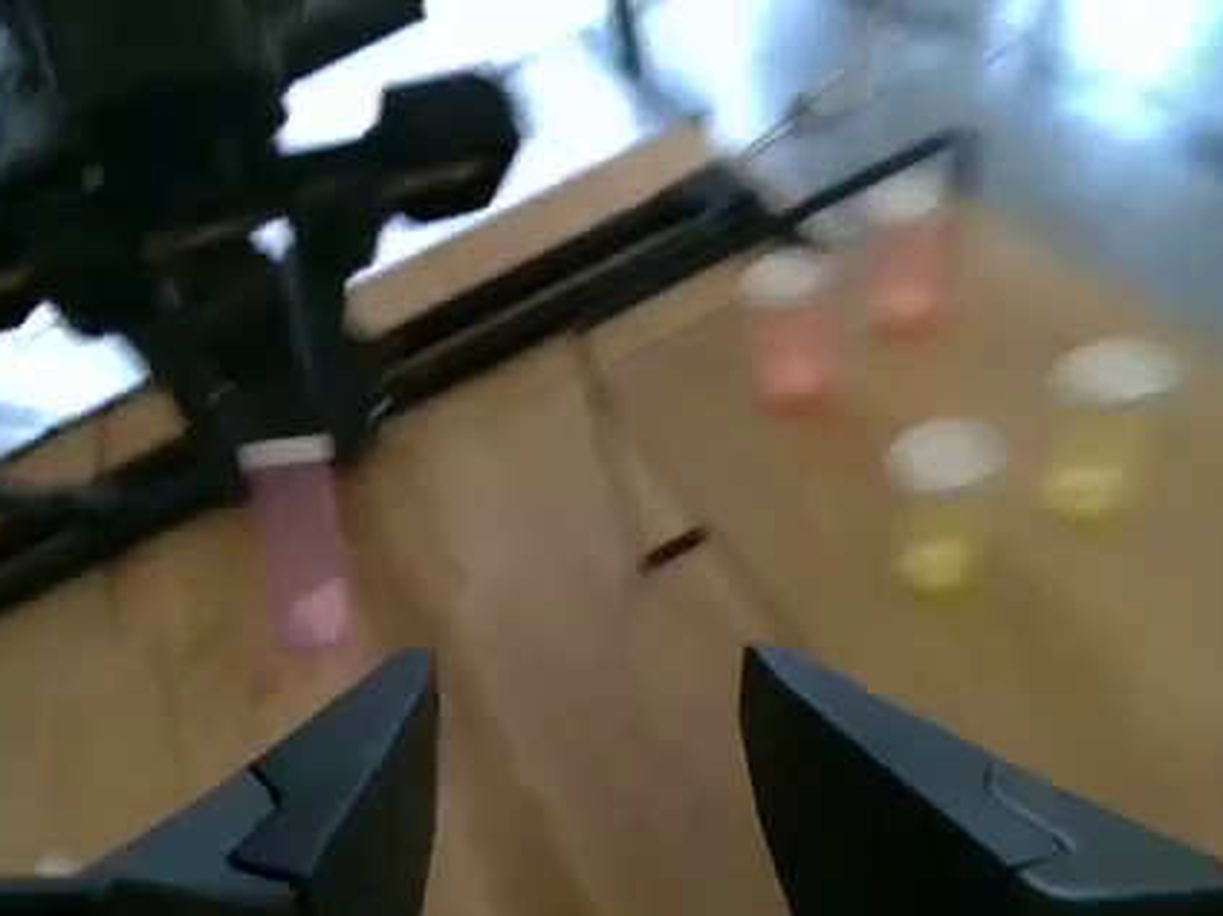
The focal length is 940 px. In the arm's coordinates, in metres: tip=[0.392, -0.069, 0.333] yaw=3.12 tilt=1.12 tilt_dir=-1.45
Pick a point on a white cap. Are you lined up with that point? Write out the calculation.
White cap: pixel (943, 458)
Spot straight below the gripper: below the image
Gap right in the image ~ 0.082 m
Gap up in the image ~ 0.140 m
Image right, in the arm's axes = (cos(yaw), sin(yaw)) = (cos(3.12), sin(3.12)) = (-1.000, 0.022)
Image up, in the arm's axes = (-sin(yaw), cos(yaw)) = (-0.022, -1.000)
Move = gap right * image right + gap up * image up = 0.082 * (-1.000, 0.022) + 0.140 * (-0.022, -1.000) = (-0.085, -0.138) m
New position = tip + move = (0.392, -0.069) + (-0.085, -0.138) = (0.307, -0.207) m
Length of the move = sqrt((-0.085)**2 + (-0.138)**2) = 0.162 m
Lined up (within 0.02 m)? 0.162 >= 0.02, so no
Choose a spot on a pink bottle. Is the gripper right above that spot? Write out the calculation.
Pink bottle: pixel (287, 463)
Spot straight below the gripper: below the image
Gap right in the image ~ -0.097 m
Gap up in the image ~ 0.128 m
Image right, in the arm's axes = (cos(yaw), sin(yaw)) = (cos(3.12), sin(3.12)) = (-1.000, 0.022)
Image up, in the arm's axes = (-sin(yaw), cos(yaw)) = (-0.022, -1.000)
Move = gap right * image right + gap up * image up = -0.097 * (-1.000, 0.022) + 0.128 * (-0.022, -1.000) = (0.094, -0.130) m
New position = tip + move = (0.392, -0.069) + (0.094, -0.130) = (0.486, -0.199) m
Length of the move = sqrt(0.094**2 + (-0.130)**2) = 0.160 m
Lined up (within 0.02 m)? 0.160 >= 0.02, so no
